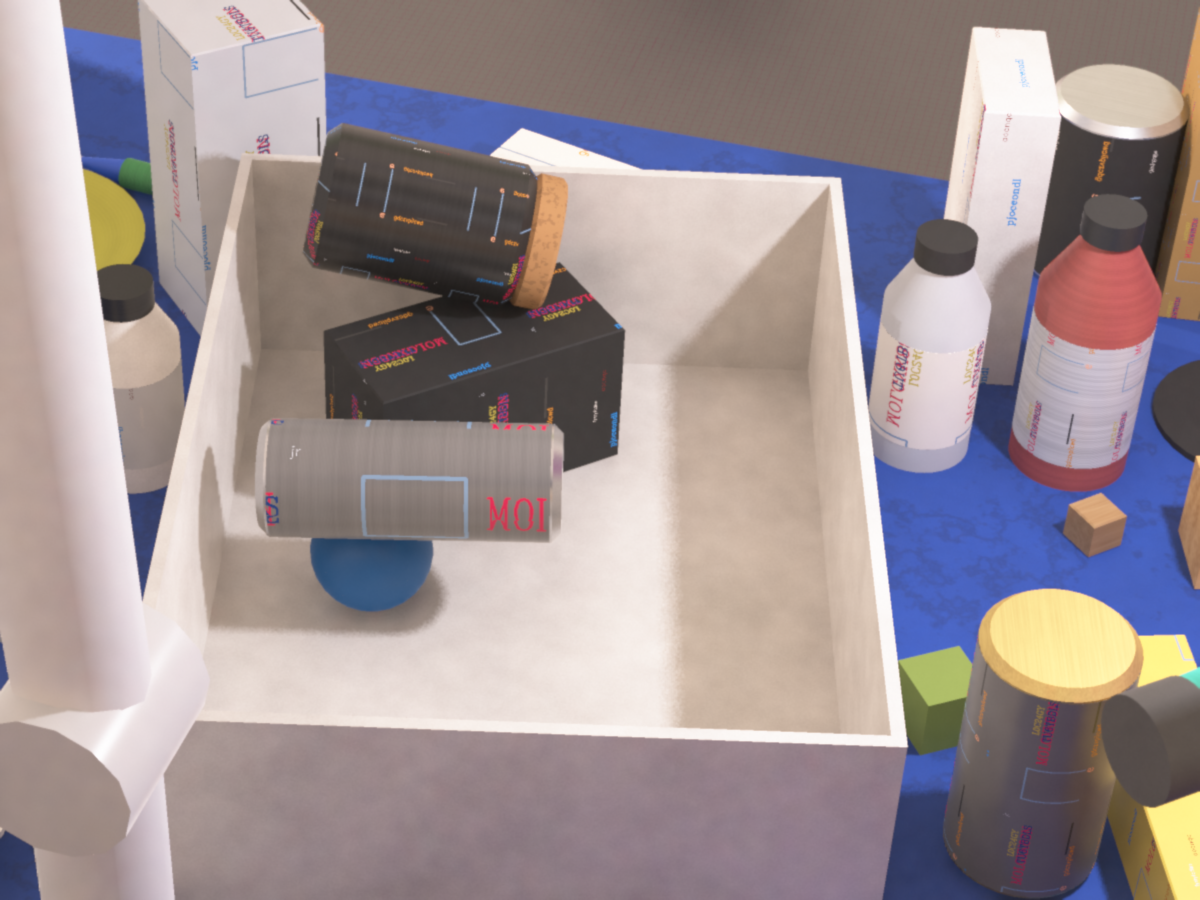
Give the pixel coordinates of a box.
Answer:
[220,114]

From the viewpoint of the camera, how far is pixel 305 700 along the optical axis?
1151mm

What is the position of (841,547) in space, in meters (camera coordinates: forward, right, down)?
(1.175, 0.110, 0.045)

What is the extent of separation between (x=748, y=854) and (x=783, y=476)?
0.311 m

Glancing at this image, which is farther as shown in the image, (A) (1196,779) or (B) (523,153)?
(B) (523,153)

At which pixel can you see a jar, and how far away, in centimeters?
[435, 218], 120.3 centimeters

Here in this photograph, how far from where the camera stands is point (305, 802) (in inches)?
39.44

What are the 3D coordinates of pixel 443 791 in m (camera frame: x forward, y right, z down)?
(0.997, -0.061, 0.132)

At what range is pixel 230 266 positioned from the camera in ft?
3.985

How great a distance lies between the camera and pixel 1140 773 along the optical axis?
653mm

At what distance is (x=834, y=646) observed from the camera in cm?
118.7

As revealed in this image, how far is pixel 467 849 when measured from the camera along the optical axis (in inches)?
40.06

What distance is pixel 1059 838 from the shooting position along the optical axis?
105.5 centimetres

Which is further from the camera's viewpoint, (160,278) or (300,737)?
(160,278)

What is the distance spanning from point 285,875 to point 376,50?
1.990m

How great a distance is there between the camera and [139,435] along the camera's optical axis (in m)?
1.241

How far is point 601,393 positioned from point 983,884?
0.323 m

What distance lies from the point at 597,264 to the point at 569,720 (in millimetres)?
276

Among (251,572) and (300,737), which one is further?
(251,572)
